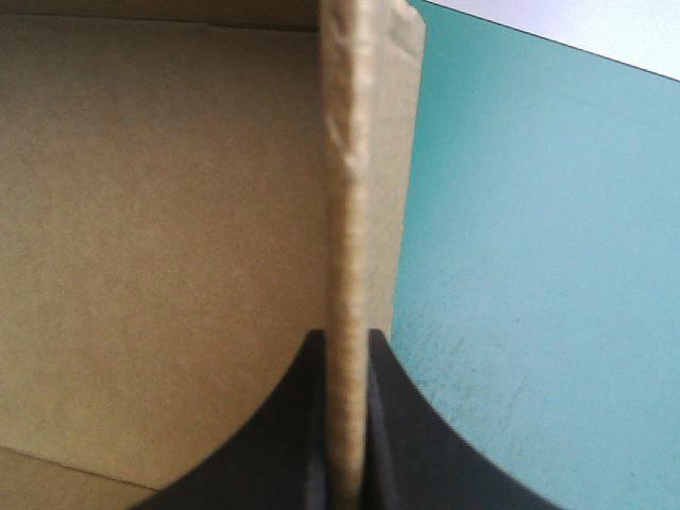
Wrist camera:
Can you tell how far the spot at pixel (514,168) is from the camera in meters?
The spot at pixel (514,168) appears at a camera distance of 0.415 m.
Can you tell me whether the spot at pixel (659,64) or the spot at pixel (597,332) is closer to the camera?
In the comparison between the spot at pixel (659,64) and the spot at pixel (597,332), the closer to the camera is the spot at pixel (597,332).
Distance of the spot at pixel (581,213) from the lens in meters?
Seen from the camera, the spot at pixel (581,213) lies at a depth of 0.394 m.
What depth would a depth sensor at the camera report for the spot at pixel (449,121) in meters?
The spot at pixel (449,121) sits 0.440 m from the camera.
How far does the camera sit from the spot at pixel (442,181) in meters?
In camera coordinates, the spot at pixel (442,181) has a depth of 0.416 m.
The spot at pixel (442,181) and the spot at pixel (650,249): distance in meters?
Measured in 3D, the distance from the spot at pixel (442,181) to the spot at pixel (650,249) is 0.154 m.
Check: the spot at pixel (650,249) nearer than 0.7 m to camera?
yes
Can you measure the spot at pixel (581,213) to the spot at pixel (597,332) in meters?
The distance from the spot at pixel (581,213) to the spot at pixel (597,332) is 0.090 m.
